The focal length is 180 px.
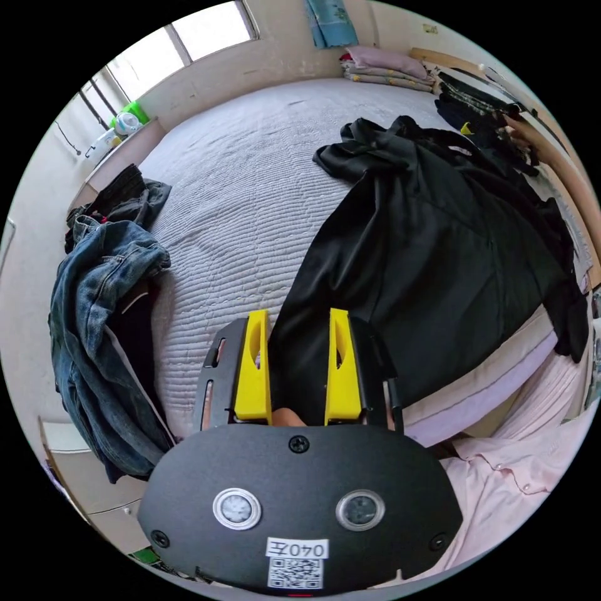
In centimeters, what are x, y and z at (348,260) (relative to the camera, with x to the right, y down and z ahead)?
(5.4, -5.6, 20.8)

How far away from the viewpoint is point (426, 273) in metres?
0.190

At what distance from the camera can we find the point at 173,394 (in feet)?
0.650

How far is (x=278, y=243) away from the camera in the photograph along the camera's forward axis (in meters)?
0.237

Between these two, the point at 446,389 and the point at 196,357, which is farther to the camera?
the point at 196,357

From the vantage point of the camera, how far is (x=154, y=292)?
0.840ft

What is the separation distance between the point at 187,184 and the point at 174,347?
466mm

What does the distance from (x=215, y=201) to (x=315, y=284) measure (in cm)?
30.0

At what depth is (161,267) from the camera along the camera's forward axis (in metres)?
0.237

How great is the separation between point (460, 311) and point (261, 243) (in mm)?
287

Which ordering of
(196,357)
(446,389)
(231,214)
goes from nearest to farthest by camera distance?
(446,389)
(196,357)
(231,214)

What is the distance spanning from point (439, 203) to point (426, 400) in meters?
0.304

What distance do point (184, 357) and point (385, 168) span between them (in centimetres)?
44.3

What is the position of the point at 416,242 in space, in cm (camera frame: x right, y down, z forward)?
(15.2, -8.7, 20.3)

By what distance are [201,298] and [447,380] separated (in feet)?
1.128

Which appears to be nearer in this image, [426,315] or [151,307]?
[426,315]

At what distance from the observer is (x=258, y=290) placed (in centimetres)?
21.8

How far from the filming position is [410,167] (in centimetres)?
24.3

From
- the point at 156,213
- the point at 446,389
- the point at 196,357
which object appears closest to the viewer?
the point at 446,389

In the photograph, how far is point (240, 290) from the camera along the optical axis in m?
0.224

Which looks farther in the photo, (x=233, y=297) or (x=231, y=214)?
(x=231, y=214)

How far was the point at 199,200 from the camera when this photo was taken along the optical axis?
328 millimetres

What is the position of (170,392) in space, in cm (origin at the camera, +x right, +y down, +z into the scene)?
(-20.1, 13.0, 20.0)
